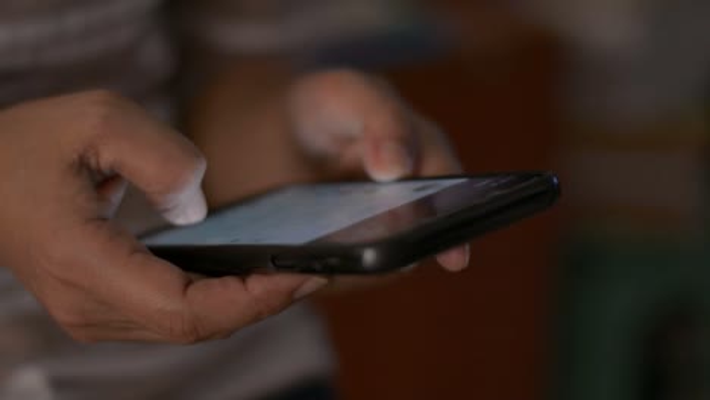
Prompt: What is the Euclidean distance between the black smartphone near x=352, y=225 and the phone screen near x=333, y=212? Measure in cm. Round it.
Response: 3 cm

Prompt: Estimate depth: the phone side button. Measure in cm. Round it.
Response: 45 cm

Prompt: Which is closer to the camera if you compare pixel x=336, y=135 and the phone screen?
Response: The phone screen

